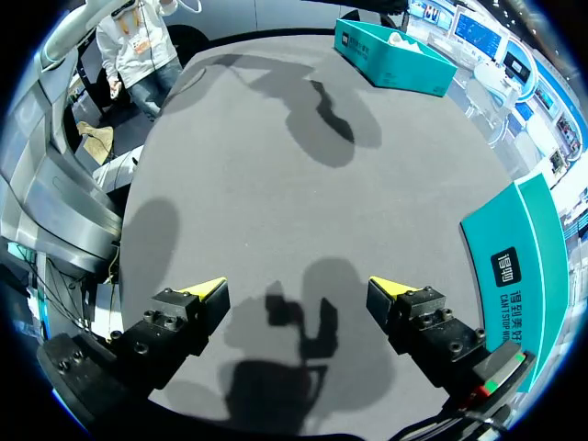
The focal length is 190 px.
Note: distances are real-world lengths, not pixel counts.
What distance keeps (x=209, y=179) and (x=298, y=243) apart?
0.180m

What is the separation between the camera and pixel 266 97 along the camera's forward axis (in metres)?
0.392

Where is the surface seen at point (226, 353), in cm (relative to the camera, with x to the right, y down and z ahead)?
(-9.1, 18.1, 18.8)

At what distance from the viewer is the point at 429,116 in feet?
1.261

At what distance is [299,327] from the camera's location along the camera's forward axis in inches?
8.13

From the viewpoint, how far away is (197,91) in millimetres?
433

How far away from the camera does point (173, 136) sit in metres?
0.350

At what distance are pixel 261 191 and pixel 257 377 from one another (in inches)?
10.32

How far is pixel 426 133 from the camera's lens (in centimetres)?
35.2

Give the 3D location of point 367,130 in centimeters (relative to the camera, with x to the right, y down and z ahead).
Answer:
(13.8, -15.9, 34.3)

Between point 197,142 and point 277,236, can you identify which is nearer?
point 277,236

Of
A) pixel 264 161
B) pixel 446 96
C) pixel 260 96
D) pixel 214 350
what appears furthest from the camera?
pixel 446 96

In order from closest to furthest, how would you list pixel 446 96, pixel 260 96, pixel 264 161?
pixel 264 161
pixel 260 96
pixel 446 96

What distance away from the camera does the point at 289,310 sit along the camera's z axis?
0.707 feet

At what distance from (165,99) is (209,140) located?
1.105 ft

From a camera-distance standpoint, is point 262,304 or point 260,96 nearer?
point 262,304

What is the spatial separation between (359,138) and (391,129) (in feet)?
0.299

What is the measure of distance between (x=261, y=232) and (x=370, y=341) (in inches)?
8.13

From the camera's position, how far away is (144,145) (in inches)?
13.65

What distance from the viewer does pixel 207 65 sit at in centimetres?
52.8

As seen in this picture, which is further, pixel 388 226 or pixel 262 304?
pixel 388 226

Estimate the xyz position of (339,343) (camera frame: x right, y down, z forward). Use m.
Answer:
(0.051, 0.162, 0.196)

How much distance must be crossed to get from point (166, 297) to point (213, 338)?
188 millimetres
